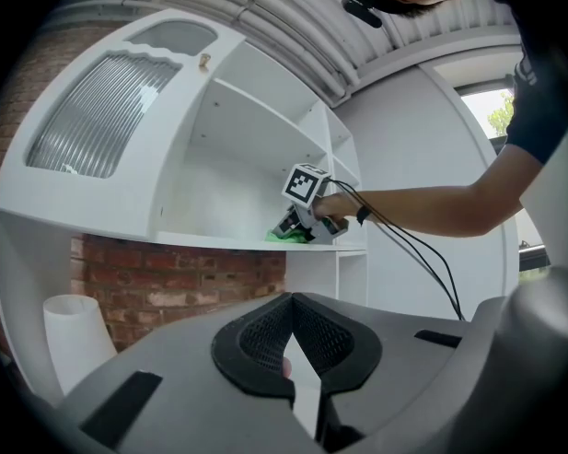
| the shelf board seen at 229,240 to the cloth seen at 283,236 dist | 14.0cm |
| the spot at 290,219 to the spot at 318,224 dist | 6.0cm |
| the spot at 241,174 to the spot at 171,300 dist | 48.8cm |
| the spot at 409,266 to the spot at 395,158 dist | 74.2cm |
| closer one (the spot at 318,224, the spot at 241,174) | the spot at 318,224 |
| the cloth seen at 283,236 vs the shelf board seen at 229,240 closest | the shelf board |
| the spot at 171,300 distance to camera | 34.4cm |
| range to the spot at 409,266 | 67.1cm |
